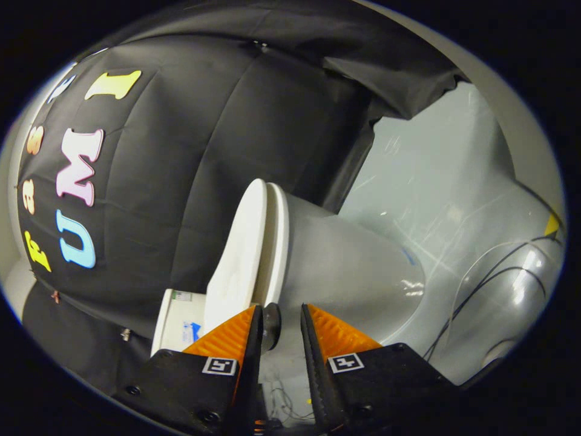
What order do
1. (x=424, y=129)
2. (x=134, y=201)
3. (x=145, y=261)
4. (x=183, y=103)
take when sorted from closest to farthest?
(x=424, y=129)
(x=183, y=103)
(x=134, y=201)
(x=145, y=261)

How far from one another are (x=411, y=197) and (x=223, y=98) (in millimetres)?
690

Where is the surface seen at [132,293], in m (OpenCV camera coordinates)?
(-0.796, 0.433, 0.691)

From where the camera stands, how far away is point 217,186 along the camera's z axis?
2.146 feet

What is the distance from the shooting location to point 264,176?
68.8cm

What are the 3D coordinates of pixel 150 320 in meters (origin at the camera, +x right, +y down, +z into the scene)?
(-0.789, 0.660, 0.773)

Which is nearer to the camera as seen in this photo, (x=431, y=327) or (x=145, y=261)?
(x=431, y=327)

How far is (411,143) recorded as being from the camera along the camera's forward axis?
497 mm

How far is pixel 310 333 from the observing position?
0.096 meters

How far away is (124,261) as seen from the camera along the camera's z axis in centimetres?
63.6

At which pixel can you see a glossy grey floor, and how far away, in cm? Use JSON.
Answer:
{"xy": [433, 181], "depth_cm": 40.2}

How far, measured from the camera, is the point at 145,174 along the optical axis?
1.836 ft

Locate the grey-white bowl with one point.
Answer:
(354, 272)

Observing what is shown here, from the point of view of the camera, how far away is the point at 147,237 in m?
0.642

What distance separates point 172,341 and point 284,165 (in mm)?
730

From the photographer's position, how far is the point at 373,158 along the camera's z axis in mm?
665

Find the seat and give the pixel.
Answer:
(280, 236)

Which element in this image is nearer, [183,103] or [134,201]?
[183,103]

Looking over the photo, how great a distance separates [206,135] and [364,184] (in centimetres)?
58.3

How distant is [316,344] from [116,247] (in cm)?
93.4

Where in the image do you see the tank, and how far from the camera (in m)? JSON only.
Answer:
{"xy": [178, 321], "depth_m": 0.418}
